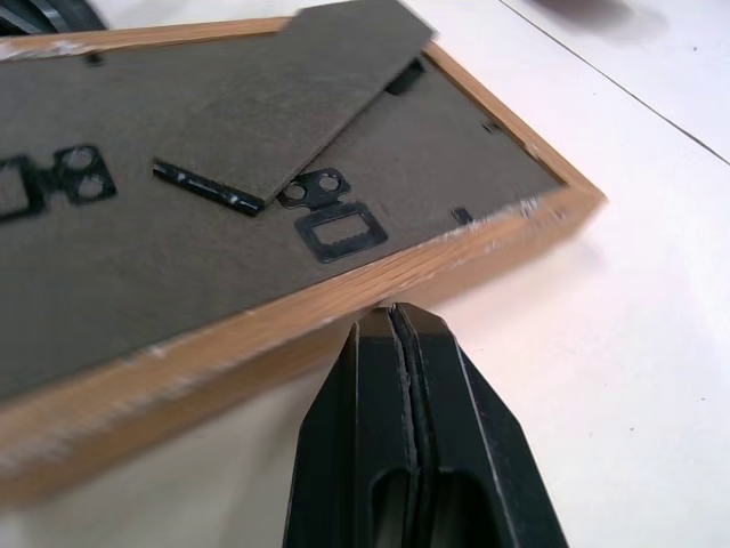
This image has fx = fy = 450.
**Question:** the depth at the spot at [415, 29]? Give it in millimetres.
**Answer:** 184 mm

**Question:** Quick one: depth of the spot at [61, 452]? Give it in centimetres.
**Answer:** 7.1 cm

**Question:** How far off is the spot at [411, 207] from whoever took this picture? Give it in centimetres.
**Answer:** 12.2 cm

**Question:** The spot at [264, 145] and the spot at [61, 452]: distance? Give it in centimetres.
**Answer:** 8.3 cm

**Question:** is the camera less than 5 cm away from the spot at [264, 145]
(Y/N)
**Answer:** N

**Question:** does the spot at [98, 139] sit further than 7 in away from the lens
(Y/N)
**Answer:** N

